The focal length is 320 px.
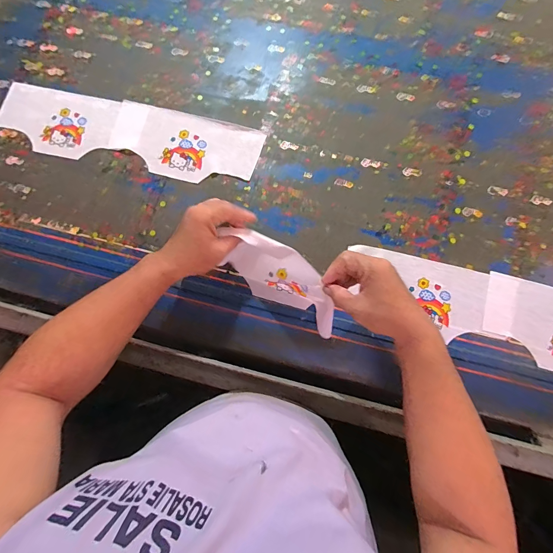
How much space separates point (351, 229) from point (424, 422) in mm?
318

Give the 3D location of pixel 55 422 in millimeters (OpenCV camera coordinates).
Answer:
(-233, 154, 337)

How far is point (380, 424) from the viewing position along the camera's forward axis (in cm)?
49.8

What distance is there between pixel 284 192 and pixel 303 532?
0.48m

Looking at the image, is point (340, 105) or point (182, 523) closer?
point (182, 523)

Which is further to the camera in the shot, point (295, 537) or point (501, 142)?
point (501, 142)

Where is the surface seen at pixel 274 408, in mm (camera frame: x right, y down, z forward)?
(-3, 181, 439)

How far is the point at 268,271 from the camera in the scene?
0.50 meters

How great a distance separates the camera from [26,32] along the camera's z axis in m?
0.66

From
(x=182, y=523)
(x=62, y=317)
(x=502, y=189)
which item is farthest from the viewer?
(x=502, y=189)

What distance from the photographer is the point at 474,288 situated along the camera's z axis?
1.772 feet

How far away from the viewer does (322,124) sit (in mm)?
606

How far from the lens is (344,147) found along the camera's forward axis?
1.955 feet

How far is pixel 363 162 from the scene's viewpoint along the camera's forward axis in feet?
1.93

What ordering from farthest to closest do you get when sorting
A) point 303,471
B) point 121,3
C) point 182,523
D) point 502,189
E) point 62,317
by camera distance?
point 121,3 > point 502,189 > point 62,317 > point 303,471 > point 182,523

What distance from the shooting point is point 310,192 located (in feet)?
1.91

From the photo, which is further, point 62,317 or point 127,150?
point 127,150

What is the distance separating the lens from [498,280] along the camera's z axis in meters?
0.54

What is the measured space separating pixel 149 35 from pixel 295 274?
59.2 centimetres

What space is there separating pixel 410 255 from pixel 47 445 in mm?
557

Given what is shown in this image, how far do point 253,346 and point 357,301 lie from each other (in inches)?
8.65

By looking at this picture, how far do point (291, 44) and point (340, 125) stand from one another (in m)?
0.20

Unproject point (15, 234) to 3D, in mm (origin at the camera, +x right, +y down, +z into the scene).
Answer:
(-469, -75, 575)
